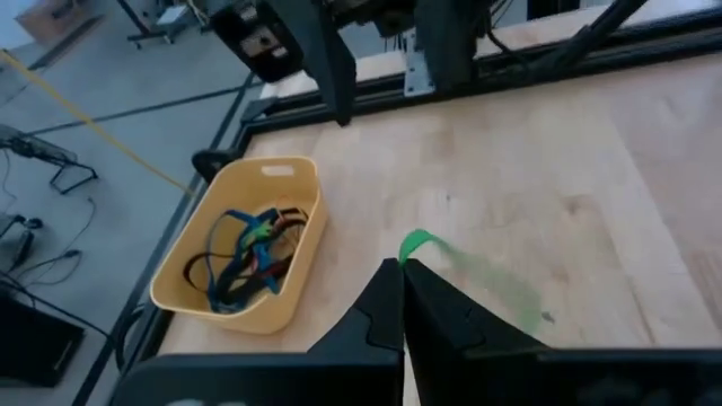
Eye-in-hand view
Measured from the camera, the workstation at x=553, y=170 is 40.8 cm away.
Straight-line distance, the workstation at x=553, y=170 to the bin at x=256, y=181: 35.6 cm.
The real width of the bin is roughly 15.0 cm.
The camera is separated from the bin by 46.9 cm.
